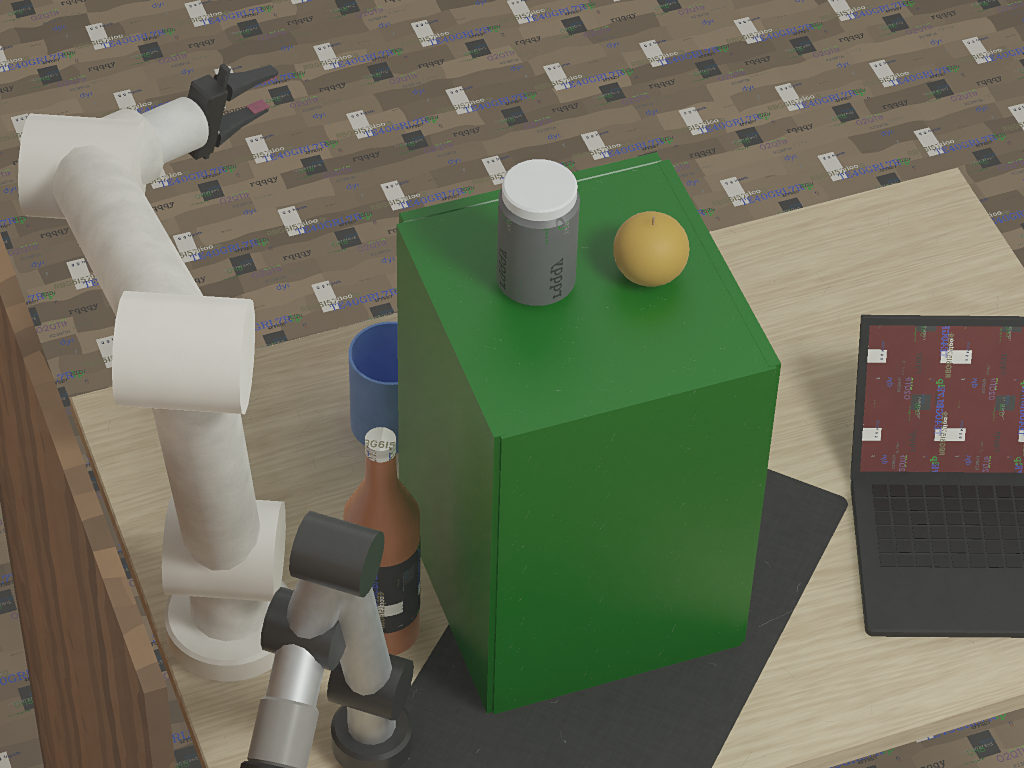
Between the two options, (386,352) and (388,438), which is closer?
(388,438)

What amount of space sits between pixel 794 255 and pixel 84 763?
3.250 ft

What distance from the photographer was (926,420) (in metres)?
3.280

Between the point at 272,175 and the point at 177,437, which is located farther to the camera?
the point at 272,175

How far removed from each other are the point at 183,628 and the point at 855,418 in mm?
747

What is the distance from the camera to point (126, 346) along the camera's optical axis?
8.630 ft

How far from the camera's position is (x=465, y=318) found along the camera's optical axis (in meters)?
2.880

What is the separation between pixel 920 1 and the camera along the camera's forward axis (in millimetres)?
5249

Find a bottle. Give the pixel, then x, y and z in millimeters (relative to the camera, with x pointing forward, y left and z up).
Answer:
[401,542], at (3019, 109, -156)

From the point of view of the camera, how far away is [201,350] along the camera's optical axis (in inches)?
103.49

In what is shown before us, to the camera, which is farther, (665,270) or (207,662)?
(207,662)

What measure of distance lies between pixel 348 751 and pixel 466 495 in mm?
293

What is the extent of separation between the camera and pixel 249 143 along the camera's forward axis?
4.986 m

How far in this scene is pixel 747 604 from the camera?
10.256ft

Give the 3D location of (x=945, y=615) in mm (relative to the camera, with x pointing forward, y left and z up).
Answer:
(3188, -449, -240)

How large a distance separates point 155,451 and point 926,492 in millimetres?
832

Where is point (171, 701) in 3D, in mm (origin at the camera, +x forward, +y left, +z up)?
(4257, 471, -440)

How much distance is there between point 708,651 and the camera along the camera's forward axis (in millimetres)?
3158
